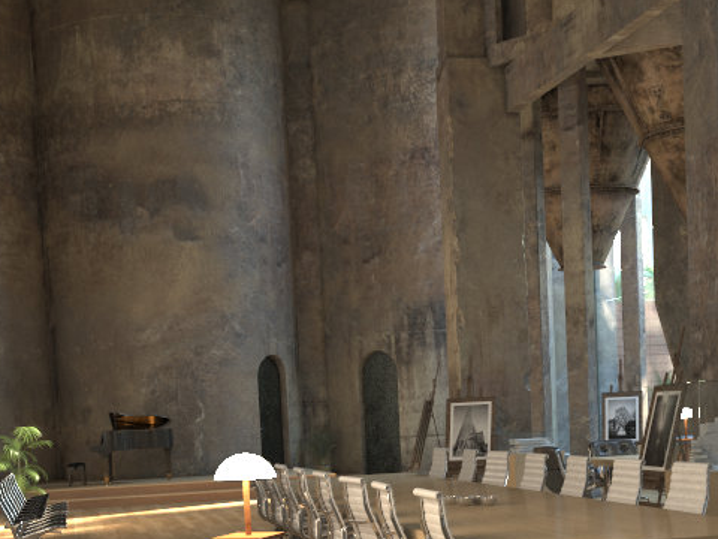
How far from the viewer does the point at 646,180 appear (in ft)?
184

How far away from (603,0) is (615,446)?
215 inches

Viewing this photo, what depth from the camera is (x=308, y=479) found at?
1312 cm

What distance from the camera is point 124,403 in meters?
25.1

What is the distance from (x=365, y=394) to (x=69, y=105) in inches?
315

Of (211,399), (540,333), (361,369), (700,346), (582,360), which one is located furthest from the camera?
(361,369)

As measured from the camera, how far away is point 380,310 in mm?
26687

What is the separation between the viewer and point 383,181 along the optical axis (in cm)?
2686

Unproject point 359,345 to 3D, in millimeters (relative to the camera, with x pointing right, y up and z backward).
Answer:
(17, -1527, -26895)

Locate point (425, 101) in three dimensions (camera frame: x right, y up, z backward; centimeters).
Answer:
(130, 322, -2684)

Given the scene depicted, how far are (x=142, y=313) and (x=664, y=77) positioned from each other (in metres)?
11.5

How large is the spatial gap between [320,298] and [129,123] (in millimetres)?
5329

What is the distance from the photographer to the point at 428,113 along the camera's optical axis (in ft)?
88.0

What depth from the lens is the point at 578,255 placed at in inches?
759

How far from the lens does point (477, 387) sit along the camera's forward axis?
19.6 m

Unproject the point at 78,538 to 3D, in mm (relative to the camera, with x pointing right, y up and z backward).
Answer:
(-3546, -3347, -16269)

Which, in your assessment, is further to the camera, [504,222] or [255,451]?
[255,451]

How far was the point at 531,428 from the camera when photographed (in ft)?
64.7

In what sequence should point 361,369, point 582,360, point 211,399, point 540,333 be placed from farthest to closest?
point 361,369
point 211,399
point 540,333
point 582,360

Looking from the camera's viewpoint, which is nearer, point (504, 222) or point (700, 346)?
point (700, 346)

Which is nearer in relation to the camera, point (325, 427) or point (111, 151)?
point (111, 151)

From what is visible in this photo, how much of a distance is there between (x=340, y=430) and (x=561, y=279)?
5984 millimetres

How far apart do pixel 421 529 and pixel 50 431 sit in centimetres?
1995
